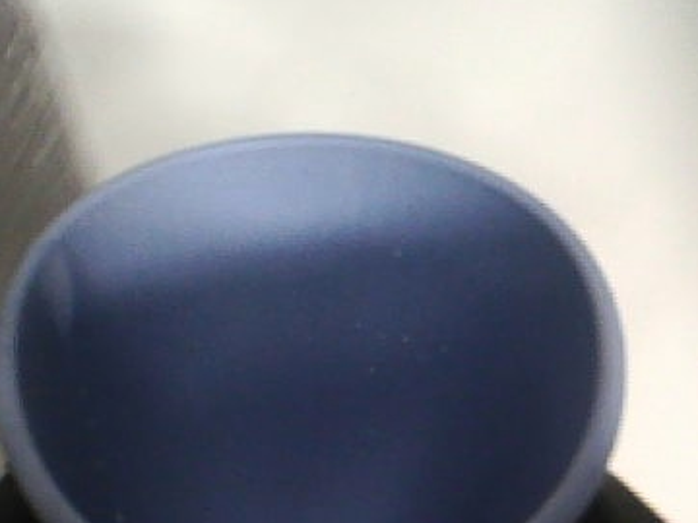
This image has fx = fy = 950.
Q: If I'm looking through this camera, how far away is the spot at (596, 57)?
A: Relative to the camera, the spot at (596, 57) sits at a depth of 11.7in.
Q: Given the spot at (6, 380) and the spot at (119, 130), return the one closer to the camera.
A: Comparing the spot at (6, 380) with the spot at (119, 130), the nearer to the camera is the spot at (6, 380).
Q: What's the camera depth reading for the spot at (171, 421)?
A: The spot at (171, 421) is at a depth of 6.2in.
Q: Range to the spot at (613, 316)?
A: The distance between the camera and the spot at (613, 316) comes out to 5.2in.
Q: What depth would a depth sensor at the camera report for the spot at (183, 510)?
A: The depth of the spot at (183, 510) is 6.4in.
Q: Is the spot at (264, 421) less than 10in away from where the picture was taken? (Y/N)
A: Y
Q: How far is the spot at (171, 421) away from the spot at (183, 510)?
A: The Euclidean distance from the spot at (171, 421) to the spot at (183, 510) measures 0.7in.
